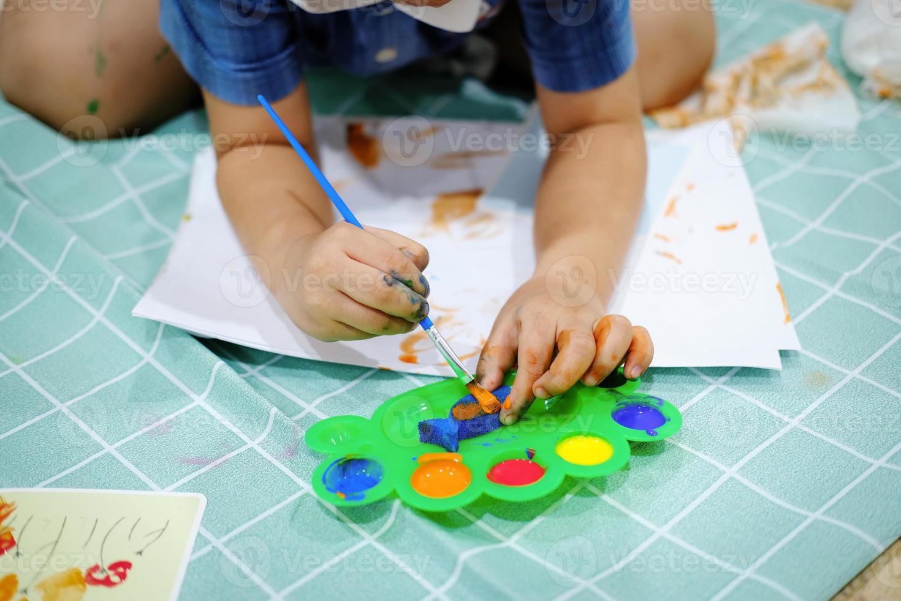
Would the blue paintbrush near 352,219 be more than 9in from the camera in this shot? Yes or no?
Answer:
yes
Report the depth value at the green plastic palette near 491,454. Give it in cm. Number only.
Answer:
53.6
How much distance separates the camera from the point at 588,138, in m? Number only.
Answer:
0.673
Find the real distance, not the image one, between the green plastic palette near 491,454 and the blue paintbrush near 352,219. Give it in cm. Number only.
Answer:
12.6
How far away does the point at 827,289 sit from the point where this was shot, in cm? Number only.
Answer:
64.8
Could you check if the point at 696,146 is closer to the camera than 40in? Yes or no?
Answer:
yes
